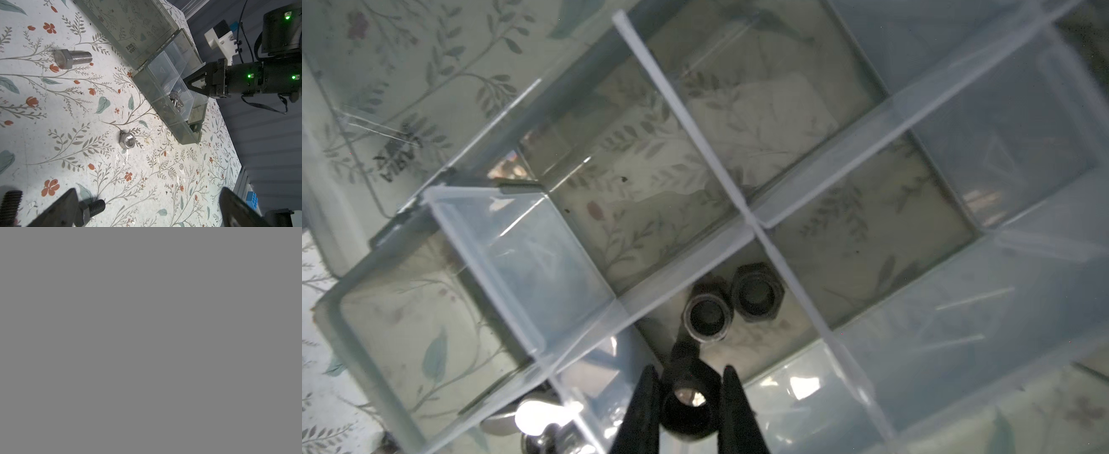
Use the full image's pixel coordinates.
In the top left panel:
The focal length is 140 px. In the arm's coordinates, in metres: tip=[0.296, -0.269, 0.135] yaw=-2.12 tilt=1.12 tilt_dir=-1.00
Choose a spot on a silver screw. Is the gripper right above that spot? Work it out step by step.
Silver screw: pixel (73, 58)
Going straight down, the gripper lands at: (79, 196)
Offset right in the picture ≈ -0.051 m
Offset up in the picture ≈ 0.159 m
Picture right, in the arm's axes = (cos(yaw), sin(yaw)) = (cos(-2.12), sin(-2.12)) = (-0.522, -0.853)
Picture up, in the arm's axes = (-sin(yaw), cos(yaw)) = (0.853, -0.522)
Move = offset right × picture right + offset up × picture up = -0.051 × (-0.522, -0.853) + 0.159 × (0.853, -0.522) = (0.162, -0.039) m
Goal = tip + move = (0.296, -0.269) + (0.162, -0.039) = (0.458, -0.308) m
Length of the move = √(0.162² + (-0.039)²) = 0.167 m
Lined up (within 0.02 m)? 0.167 ≥ 0.02, so no
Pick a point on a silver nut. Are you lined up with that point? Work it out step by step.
Silver nut: pixel (127, 139)
Going straight down, the gripper lands at: (79, 196)
Offset right in the picture ≈ 0.058 m
Offset up in the picture ≈ 0.075 m
Picture right, in the arm's axes = (cos(yaw), sin(yaw)) = (cos(-2.12), sin(-2.12)) = (-0.522, -0.853)
Picture up, in the arm's axes = (-sin(yaw), cos(yaw)) = (0.853, -0.522)
Move = offset right × picture right + offset up × picture up = 0.058 × (-0.522, -0.853) + 0.075 × (0.853, -0.522) = (0.034, -0.089) m
Goal = tip + move = (0.296, -0.269) + (0.034, -0.089) = (0.330, -0.358) m
Length of the move = √(0.034² + (-0.089)²) = 0.095 m
Lined up (within 0.02 m)? 0.095 ≥ 0.02, so no
